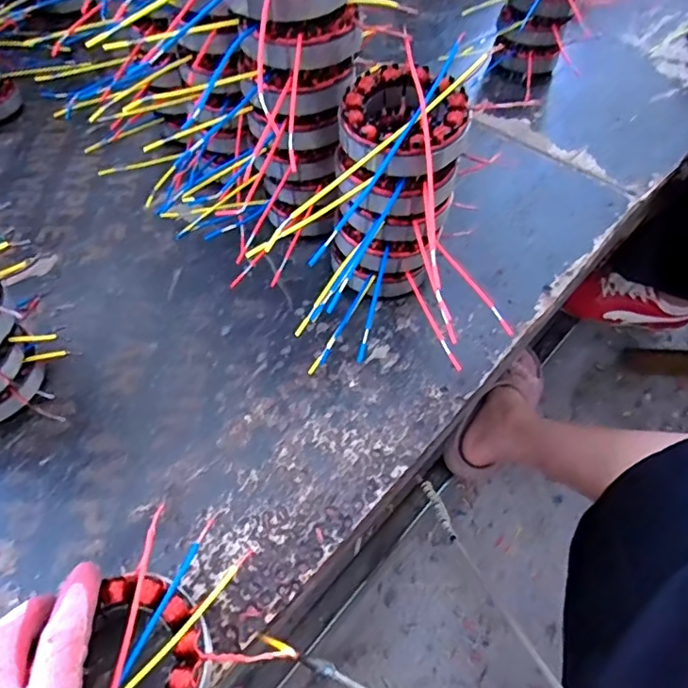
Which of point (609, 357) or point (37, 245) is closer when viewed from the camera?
point (37, 245)

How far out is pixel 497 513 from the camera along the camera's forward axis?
3.030ft

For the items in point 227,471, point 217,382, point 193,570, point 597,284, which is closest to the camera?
point 193,570

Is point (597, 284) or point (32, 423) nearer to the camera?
point (32, 423)

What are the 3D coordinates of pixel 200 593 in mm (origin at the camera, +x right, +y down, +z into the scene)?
(-86, 149, 325)

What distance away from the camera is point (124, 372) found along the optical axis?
0.416 metres

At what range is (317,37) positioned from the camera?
0.370 meters

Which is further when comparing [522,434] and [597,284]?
[597,284]

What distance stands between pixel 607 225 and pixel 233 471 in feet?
1.386

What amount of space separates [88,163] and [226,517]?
0.422m

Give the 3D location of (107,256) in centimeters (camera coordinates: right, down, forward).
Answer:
(-21.4, -7.9, 49.5)

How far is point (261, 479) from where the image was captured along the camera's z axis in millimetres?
372

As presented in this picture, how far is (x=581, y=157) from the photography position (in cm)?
60.0

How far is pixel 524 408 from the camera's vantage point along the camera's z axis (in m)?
0.755

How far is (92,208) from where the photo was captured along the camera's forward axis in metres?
0.529

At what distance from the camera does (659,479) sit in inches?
20.71

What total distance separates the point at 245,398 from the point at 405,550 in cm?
56.4

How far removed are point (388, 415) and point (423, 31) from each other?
0.653 m

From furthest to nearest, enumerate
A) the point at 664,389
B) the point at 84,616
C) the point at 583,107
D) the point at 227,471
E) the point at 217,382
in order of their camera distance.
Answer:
the point at 664,389
the point at 583,107
the point at 217,382
the point at 227,471
the point at 84,616

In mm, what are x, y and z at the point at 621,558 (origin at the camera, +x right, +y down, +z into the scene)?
(271, 210, 534)

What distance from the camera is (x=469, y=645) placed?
81.2cm

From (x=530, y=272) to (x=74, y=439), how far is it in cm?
39.9

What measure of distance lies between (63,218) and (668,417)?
1.066 meters
